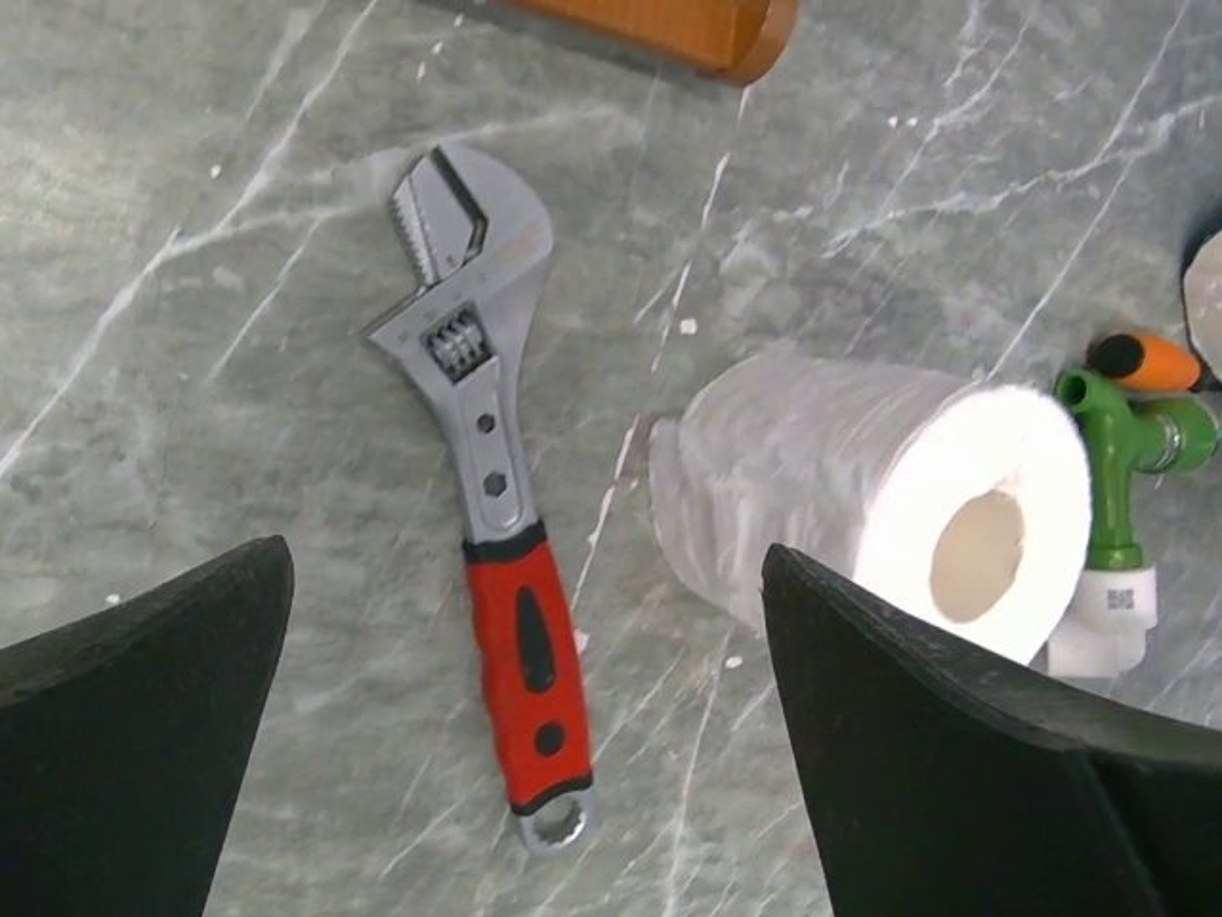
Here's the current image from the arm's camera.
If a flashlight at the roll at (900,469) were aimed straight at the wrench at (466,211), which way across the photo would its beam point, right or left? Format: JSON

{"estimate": "left"}

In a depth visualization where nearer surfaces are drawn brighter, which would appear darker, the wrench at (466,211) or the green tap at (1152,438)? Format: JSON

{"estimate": "the green tap"}

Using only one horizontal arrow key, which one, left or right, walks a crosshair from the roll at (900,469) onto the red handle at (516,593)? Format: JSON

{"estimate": "left"}

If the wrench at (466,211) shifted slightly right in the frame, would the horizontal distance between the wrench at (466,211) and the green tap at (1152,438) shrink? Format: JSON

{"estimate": "yes"}

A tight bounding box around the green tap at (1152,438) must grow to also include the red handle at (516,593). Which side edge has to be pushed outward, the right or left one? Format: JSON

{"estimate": "left"}

